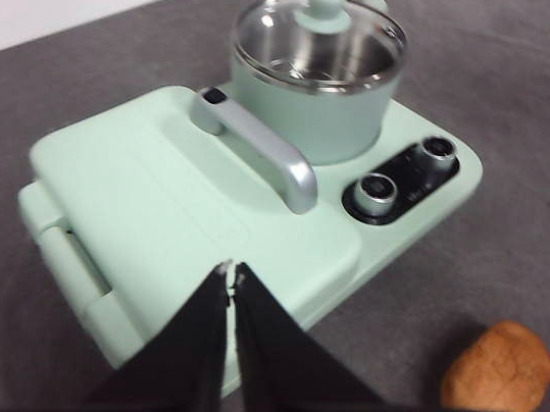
<question>Needed: the hand-frame displacement taking the fingertips to the lid at pixel [315, 40].</question>
<answer>Right by 7.4 centimetres, then up by 3.3 centimetres, then forward by 32.1 centimetres</answer>
